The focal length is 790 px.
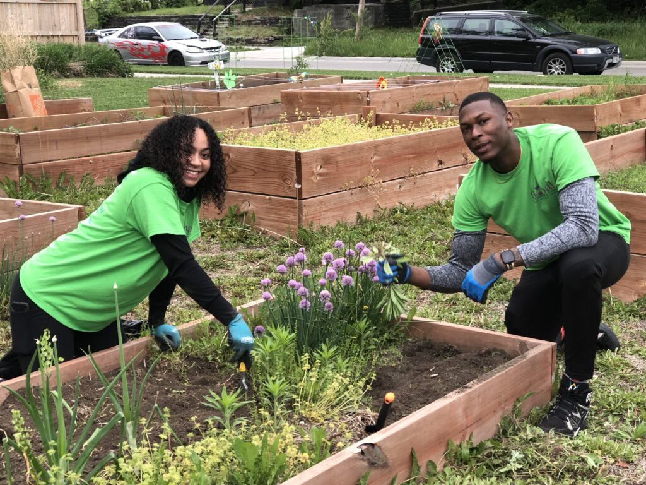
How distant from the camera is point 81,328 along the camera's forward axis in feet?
10.9

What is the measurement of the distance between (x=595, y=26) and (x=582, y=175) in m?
26.5

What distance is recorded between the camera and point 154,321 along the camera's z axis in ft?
12.0

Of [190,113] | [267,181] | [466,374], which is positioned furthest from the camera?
[190,113]

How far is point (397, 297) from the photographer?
11.5 feet

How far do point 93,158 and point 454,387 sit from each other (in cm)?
524

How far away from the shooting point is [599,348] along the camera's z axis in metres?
3.85

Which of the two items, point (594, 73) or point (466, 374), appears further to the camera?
point (594, 73)

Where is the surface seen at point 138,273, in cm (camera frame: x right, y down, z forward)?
(-74, 12, 319)

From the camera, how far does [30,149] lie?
22.8 feet

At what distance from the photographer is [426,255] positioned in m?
5.43

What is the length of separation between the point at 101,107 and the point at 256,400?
1002 centimetres

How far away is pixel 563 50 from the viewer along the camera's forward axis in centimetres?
1741

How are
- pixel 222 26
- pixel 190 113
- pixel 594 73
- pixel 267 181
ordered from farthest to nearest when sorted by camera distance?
pixel 222 26 > pixel 594 73 > pixel 190 113 > pixel 267 181

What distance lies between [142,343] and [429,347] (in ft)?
4.20

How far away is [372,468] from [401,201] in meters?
4.26

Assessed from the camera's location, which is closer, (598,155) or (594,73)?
(598,155)

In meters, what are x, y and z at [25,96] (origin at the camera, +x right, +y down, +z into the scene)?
(-3.31, -1.63, 8.82)

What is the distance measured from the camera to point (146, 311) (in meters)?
4.61

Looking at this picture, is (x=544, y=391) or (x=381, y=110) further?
(x=381, y=110)

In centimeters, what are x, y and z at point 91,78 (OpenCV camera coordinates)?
(-512, -361, 1748)

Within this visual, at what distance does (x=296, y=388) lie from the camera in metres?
3.06

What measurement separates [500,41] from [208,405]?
16.9m
